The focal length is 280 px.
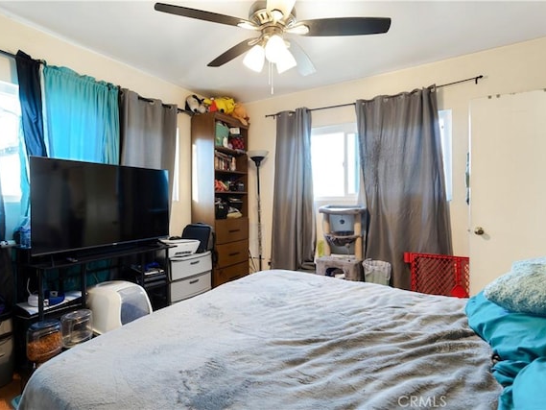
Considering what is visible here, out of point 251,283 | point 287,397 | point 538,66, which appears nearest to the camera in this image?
point 287,397

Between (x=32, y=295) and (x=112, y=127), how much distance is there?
1.49 metres

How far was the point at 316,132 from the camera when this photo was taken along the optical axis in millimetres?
3537

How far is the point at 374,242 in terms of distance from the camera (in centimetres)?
300

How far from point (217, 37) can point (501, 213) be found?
2680 mm

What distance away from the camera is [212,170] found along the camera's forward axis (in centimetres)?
329

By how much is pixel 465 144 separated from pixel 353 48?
1.39 meters

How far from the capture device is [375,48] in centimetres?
254

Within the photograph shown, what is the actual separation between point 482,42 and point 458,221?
158 centimetres

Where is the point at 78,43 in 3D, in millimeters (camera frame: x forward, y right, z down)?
(2363, -1649, -1363)

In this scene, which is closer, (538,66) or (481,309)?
(481,309)

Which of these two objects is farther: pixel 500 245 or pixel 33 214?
pixel 500 245

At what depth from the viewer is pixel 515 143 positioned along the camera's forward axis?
2282mm

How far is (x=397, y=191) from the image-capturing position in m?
2.90

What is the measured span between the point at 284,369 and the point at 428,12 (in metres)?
2.47

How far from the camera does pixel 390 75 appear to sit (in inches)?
119

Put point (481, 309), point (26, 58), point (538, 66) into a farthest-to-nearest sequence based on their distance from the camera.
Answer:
1. point (538, 66)
2. point (26, 58)
3. point (481, 309)

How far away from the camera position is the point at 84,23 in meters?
2.10

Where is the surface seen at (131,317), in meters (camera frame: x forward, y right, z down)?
(2.20, -1.11, 0.88)

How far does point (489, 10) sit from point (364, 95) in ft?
4.06

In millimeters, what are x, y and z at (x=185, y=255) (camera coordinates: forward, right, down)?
(2868, -891, 516)

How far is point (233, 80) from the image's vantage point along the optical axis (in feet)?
10.3

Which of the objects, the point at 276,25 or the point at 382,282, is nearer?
the point at 276,25
